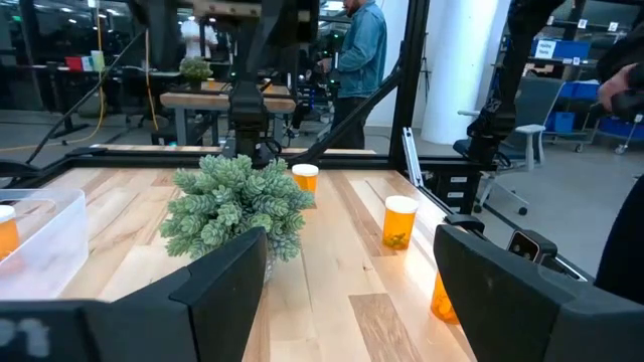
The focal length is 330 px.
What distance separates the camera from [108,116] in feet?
11.784

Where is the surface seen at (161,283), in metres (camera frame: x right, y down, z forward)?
(-0.034, 0.021, 0.068)

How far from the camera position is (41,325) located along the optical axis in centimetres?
3.5

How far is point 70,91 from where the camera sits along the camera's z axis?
3.436 metres

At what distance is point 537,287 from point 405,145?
751 millimetres

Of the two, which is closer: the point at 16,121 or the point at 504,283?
the point at 504,283

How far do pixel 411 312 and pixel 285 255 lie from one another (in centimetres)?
15.0

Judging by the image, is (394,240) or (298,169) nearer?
(394,240)

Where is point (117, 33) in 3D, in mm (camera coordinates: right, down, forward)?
(-2206, -1605, 3426)

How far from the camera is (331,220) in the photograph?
21.45 inches

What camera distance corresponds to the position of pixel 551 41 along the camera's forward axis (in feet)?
12.259

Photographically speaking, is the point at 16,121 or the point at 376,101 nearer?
the point at 376,101

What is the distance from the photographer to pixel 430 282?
40.2cm

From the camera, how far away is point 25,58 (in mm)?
3332

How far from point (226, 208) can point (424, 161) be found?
69.0 cm

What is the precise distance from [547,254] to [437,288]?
0.519ft

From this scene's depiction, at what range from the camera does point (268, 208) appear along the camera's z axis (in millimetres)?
321
